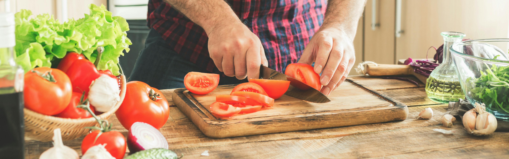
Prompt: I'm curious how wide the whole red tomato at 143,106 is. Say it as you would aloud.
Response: Nine centimetres.

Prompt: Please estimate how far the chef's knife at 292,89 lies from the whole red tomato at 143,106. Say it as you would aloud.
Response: Thirty-seven centimetres.

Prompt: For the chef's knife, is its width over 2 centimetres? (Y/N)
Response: Y.

